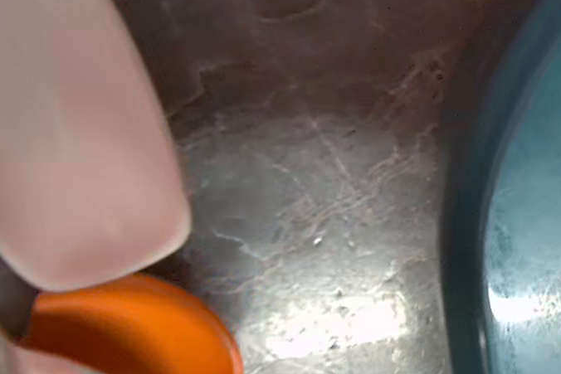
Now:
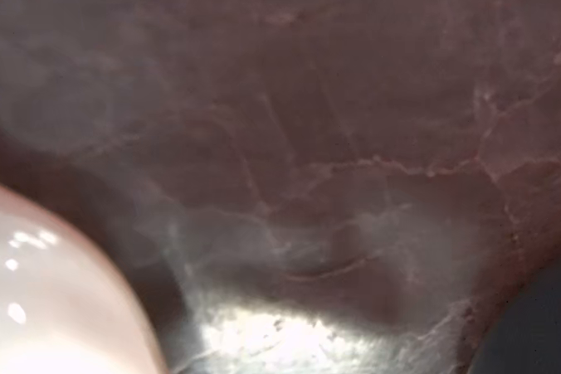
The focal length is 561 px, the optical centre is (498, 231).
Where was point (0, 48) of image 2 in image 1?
out of view
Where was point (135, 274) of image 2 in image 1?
[120, 9]
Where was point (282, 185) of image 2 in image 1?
out of view
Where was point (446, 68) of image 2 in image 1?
out of view
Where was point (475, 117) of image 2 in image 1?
out of view
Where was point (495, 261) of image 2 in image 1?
[454, 7]
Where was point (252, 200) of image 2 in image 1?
out of view
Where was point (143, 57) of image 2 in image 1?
out of view
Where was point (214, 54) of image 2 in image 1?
out of view
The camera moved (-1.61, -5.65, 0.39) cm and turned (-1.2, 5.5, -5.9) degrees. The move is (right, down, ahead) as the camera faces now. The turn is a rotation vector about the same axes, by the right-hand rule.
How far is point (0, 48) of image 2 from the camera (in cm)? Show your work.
Same point in image 1: out of view, so can't triangulate
Depth by eye ≈ 7.7 cm
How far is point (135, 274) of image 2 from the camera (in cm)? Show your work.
Same point in image 1: (120, 9)
Lens distortion: small, but non-square pixels can throw off triangulation
Depth by eye ≈ 9.5 cm
